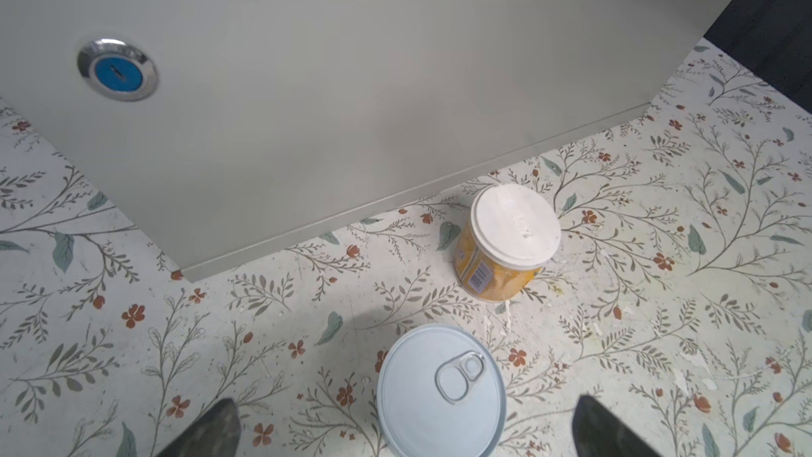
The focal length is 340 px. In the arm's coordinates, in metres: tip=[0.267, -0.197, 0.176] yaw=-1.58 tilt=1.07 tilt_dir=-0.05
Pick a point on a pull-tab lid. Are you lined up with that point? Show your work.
Pull-tab lid: at (442, 399)
Where the gripper would land if lowered straight down: (387, 444)
Error right in the picture ~ 0.032 m
Error up in the picture ~ 0.020 m
Picture right, in the arm's axes = (cos(yaw), sin(yaw)) = (cos(-1.58), sin(-1.58)) = (-0.009, -1.000)
Picture up, in the arm's axes = (-sin(yaw), cos(yaw)) = (1.000, -0.009)
Move = error right * picture right + error up * picture up = 0.032 * (-0.009, -1.000) + 0.020 * (1.000, -0.009) = (0.020, -0.032) m
Target = tip + move = (0.267, -0.197) + (0.020, -0.032) = (0.287, -0.229) m
Distance to move = sqrt(0.020**2 + (-0.032)**2) = 0.038 m
Lined up (within 0.02 m)? 0.038 >= 0.02, so no
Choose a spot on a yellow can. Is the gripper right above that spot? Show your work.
Yellow can: at (509, 241)
Where the gripper would land if lowered straight down: (387, 444)
Error right in the picture ~ 0.082 m
Error up in the picture ~ 0.111 m
Picture right, in the arm's axes = (cos(yaw), sin(yaw)) = (cos(-1.58), sin(-1.58)) = (-0.009, -1.000)
Picture up, in the arm's axes = (-sin(yaw), cos(yaw)) = (1.000, -0.009)
Move = error right * picture right + error up * picture up = 0.082 * (-0.009, -1.000) + 0.111 * (1.000, -0.009) = (0.110, -0.083) m
Target = tip + move = (0.267, -0.197) + (0.110, -0.083) = (0.377, -0.280) m
Distance to move = sqrt(0.110**2 + (-0.083)**2) = 0.138 m
Lined up (within 0.02 m)? 0.138 >= 0.02, so no
